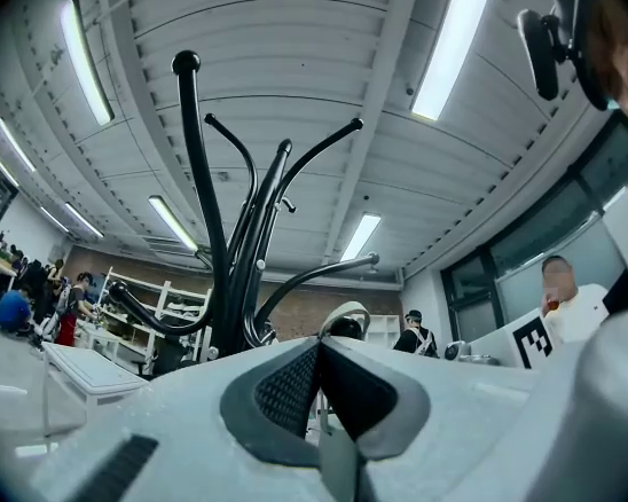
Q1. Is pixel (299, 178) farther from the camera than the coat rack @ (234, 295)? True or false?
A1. True

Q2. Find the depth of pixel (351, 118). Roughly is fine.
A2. 4 feet

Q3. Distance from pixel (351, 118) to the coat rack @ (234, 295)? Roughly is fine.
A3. 5 feet

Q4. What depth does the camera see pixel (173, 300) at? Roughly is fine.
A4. 10 feet

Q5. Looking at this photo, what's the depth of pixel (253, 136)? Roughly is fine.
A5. 5 feet

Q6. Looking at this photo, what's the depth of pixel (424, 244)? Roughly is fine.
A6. 9 feet

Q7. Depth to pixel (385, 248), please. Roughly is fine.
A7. 9 feet

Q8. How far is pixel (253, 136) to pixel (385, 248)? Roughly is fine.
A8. 8 feet

